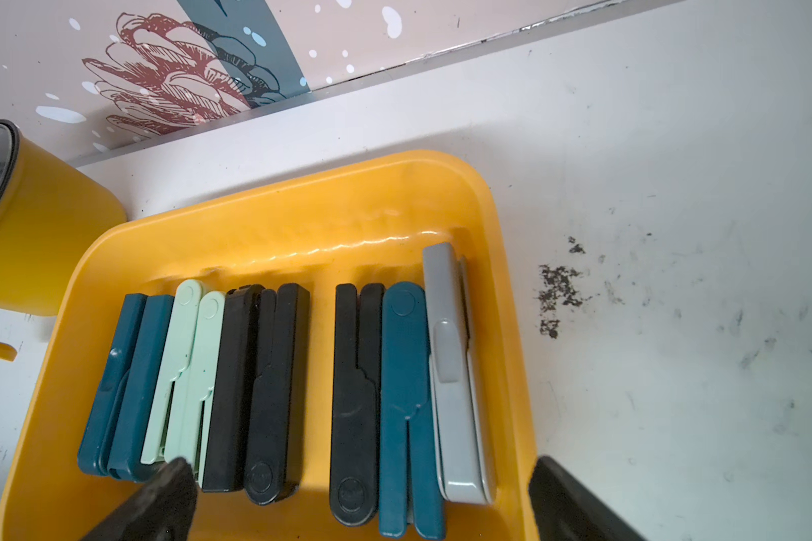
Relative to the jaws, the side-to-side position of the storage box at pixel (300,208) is 0.048 m to the left.
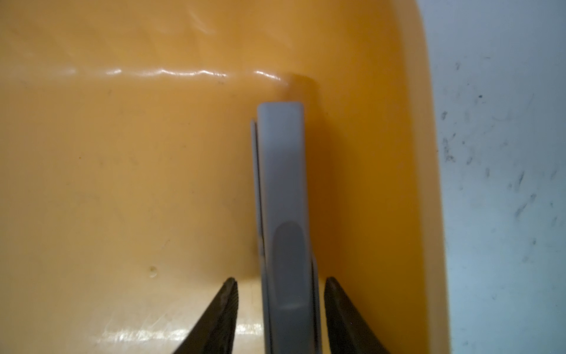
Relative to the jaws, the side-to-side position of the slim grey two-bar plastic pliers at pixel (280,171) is 0.001 m to the left.
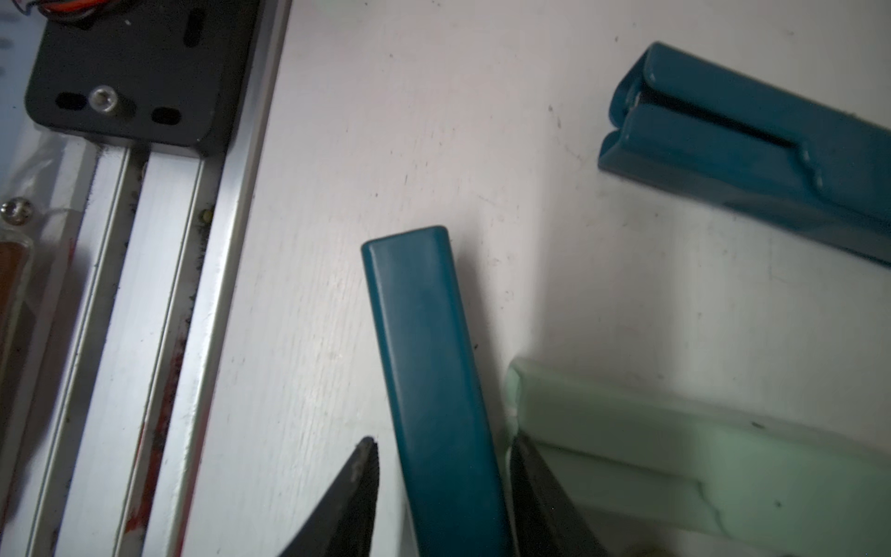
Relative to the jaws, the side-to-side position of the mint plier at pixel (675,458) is 0.067 m to the right.
